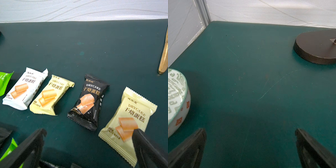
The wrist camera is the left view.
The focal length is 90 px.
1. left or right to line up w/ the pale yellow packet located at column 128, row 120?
The pale yellow packet located at column 128, row 120 lies to the gripper's right.
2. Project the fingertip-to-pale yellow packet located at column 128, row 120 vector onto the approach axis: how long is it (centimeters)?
The forward offset of the pale yellow packet located at column 128, row 120 from the gripper's fingertips along the approach axis is 5.1 cm.
